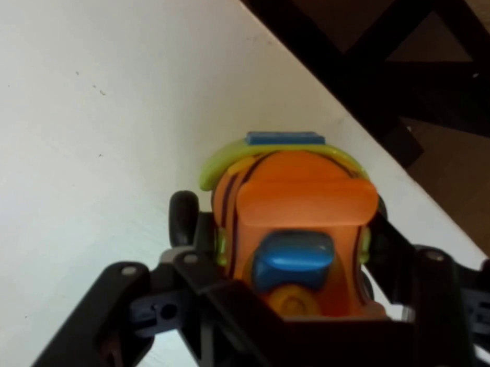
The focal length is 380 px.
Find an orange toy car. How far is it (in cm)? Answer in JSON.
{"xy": [285, 239], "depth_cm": 13.7}
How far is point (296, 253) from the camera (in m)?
0.13
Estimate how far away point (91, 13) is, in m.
0.19
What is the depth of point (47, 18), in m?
0.18
